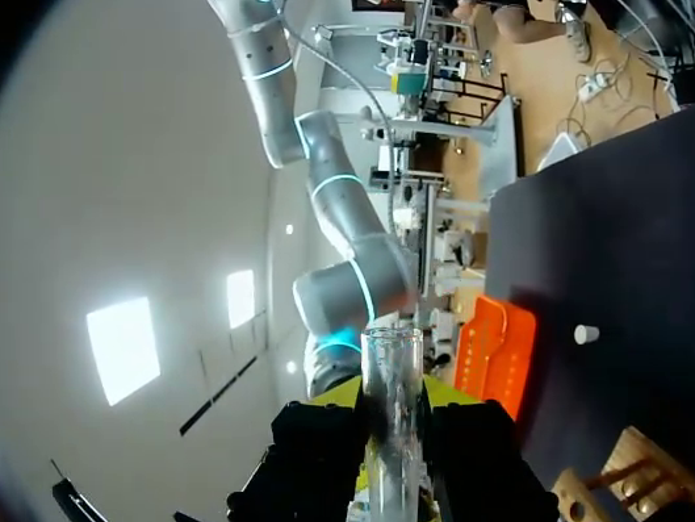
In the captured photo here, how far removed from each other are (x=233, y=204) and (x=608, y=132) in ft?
10.611

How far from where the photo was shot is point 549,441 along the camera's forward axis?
256 mm

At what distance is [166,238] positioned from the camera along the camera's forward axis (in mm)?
1865

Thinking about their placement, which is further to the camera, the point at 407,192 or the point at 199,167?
the point at 407,192

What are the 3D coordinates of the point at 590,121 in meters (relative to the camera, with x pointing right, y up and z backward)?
(1.163, 0.735, -0.860)

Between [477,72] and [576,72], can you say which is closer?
[576,72]

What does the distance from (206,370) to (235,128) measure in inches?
98.38

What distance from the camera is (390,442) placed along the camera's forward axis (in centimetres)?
9.3

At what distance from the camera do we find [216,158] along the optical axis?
2.429m

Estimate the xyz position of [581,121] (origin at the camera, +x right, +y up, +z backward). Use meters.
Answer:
(1.173, 0.768, -0.935)

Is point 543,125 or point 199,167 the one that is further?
point 199,167

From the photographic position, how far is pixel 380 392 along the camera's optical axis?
0.320 ft

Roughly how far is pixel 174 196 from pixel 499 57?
313.3 cm

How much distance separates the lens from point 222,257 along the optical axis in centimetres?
274.4

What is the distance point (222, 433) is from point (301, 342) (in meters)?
2.903

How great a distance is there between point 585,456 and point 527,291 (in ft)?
0.974

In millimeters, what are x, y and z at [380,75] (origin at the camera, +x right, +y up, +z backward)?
(523, 3839, -4830)

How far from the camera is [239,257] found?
3121mm

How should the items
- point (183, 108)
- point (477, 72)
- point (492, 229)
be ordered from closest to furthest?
point (492, 229)
point (183, 108)
point (477, 72)

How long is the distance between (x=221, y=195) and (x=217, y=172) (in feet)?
0.797

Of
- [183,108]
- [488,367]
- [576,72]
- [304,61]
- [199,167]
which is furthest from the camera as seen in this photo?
[304,61]

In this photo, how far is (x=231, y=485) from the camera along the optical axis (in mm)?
2216

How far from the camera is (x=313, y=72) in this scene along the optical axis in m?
4.560
